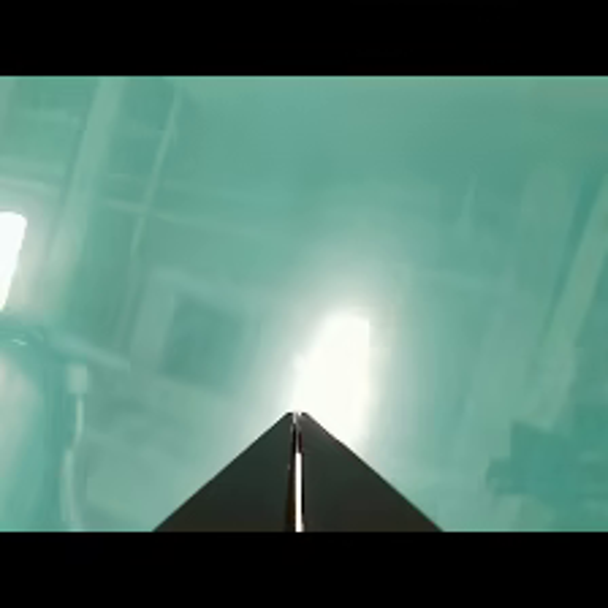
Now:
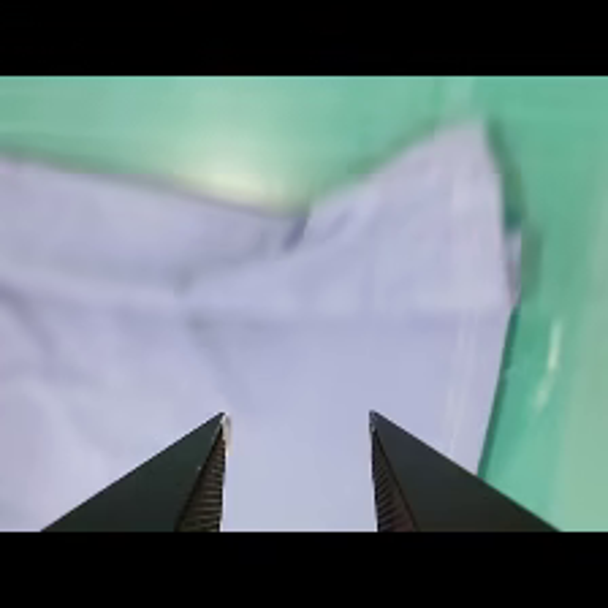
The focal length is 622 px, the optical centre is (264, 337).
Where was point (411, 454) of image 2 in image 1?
on the gripper
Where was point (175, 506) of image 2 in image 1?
on the gripper
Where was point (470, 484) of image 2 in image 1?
on the gripper
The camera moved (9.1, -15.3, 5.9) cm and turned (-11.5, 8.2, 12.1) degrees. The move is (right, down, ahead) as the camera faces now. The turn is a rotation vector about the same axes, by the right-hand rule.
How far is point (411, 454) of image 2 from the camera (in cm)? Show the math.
In image 1: it moves with the camera, so can't triangulate
Depth ≈ 13.5 cm
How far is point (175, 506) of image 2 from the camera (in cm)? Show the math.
In image 1: it moves with the camera, so can't triangulate
Depth ≈ 11.9 cm
